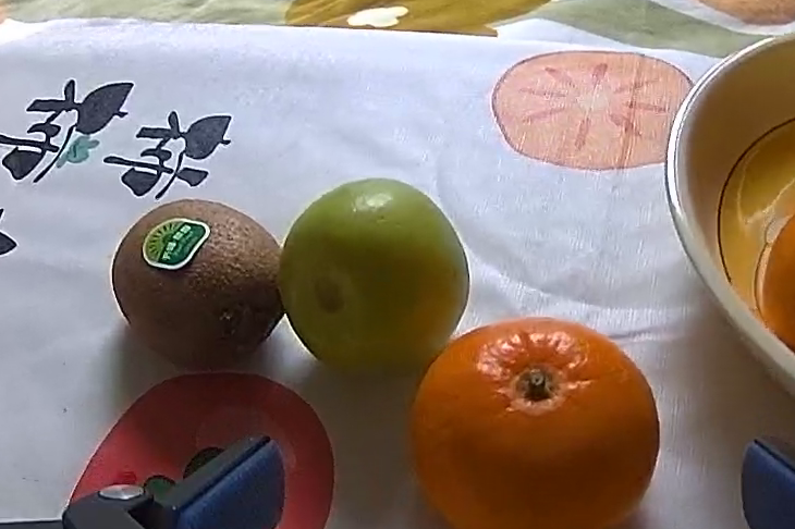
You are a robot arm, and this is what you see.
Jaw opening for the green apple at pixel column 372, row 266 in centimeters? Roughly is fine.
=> 5
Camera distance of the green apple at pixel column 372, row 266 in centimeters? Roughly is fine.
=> 20
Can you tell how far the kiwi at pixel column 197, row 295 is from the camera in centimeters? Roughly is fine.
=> 21
